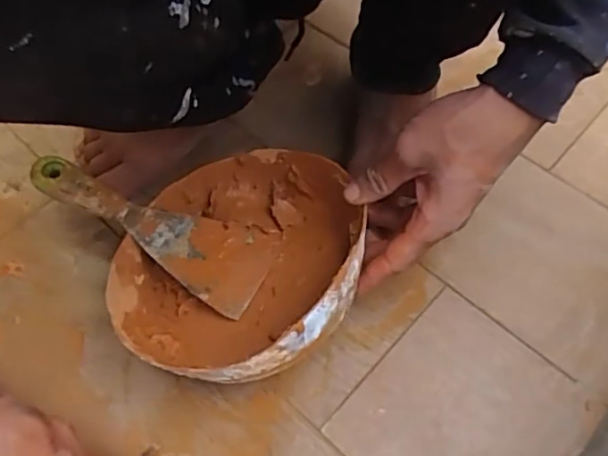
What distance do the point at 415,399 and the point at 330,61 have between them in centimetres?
34.8

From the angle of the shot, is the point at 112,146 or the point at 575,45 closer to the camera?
the point at 575,45

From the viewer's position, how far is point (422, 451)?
41.1 cm

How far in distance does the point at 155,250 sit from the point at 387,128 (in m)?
0.203

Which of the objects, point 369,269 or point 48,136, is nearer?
point 369,269

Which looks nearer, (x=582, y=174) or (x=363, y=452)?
(x=363, y=452)

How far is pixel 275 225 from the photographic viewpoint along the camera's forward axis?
470 millimetres

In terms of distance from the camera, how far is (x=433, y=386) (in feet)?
1.416

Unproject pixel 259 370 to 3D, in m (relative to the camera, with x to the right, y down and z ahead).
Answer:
(-0.028, 0.089, 0.376)

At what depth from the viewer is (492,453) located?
408 mm

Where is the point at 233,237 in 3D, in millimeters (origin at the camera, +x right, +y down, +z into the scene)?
(-55, 7, 459)

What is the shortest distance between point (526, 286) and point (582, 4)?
0.231m

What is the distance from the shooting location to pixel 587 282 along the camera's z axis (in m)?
0.468

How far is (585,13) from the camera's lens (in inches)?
12.31

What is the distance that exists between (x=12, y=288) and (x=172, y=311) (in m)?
0.141

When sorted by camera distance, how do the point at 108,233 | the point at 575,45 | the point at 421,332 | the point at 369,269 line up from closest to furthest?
the point at 575,45 < the point at 369,269 < the point at 421,332 < the point at 108,233

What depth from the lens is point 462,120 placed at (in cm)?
34.1

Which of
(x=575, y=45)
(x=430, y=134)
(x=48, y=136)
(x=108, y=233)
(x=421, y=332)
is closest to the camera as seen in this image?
(x=575, y=45)

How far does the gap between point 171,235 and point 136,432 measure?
0.143 metres

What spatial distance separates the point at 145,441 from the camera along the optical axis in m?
0.426

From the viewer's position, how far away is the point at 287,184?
48.4 cm

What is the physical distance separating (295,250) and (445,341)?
0.435 ft

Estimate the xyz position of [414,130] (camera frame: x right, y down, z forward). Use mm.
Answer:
(67, -59, 356)
